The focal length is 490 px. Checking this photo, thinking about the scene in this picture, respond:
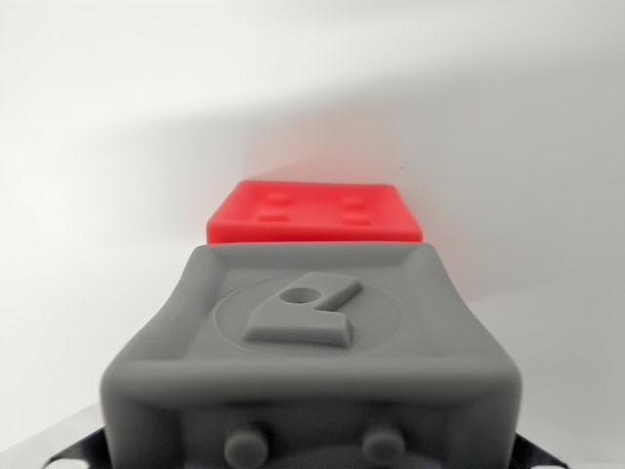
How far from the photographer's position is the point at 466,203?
17.2 cm

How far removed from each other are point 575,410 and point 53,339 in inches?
8.04

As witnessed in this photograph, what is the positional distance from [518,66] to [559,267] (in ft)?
0.236

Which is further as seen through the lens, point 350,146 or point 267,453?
point 350,146

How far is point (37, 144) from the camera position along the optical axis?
0.167 metres

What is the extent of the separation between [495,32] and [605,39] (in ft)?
0.115

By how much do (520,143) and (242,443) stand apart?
0.455 feet

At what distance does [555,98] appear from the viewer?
6.39 inches

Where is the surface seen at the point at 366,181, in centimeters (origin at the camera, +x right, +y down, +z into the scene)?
(1.6, -1.9, 17.0)

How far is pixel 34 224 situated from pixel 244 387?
0.470ft

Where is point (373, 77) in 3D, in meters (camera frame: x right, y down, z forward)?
(0.017, -0.051, 0.161)

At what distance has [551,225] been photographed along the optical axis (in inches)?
6.87

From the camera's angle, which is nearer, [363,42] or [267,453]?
[267,453]

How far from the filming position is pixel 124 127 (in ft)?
0.543

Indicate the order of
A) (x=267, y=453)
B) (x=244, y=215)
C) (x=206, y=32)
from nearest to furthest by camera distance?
(x=267, y=453), (x=244, y=215), (x=206, y=32)

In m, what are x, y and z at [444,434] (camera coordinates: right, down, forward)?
(0.018, 0.028, 0.071)

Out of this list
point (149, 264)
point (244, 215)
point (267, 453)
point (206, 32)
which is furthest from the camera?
point (149, 264)

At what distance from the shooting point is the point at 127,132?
0.545ft

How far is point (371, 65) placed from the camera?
0.523 feet

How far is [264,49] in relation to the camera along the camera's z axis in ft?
0.519

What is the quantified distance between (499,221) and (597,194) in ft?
0.110

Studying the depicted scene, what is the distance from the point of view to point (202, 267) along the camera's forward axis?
3.85 inches

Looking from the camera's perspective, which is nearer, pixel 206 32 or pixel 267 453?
pixel 267 453
